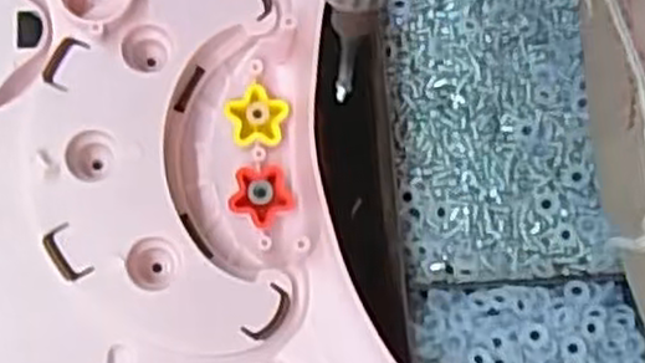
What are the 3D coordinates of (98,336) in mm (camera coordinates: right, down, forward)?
(-88, 61, 352)

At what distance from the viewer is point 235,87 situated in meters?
0.393

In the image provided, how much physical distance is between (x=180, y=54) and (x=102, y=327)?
0.116 m

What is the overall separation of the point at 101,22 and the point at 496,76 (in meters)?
0.165

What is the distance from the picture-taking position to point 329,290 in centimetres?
35.2

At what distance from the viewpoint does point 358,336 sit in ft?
1.147

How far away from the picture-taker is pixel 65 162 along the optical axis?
0.363 metres

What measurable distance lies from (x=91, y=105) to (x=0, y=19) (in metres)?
0.056

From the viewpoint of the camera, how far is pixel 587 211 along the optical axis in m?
0.376

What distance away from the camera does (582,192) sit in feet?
1.242

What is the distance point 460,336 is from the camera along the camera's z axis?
361mm

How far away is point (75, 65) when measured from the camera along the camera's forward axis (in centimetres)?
36.9

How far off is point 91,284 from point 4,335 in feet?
0.127

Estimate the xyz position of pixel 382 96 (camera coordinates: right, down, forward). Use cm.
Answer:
(2.4, -3.5, 38.3)

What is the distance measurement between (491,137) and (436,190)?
34mm

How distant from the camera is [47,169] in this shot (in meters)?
0.355

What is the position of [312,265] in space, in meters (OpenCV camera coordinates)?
(-0.004, 0.033, 0.355)

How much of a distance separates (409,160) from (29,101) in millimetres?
158

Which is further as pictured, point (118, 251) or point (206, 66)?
point (206, 66)
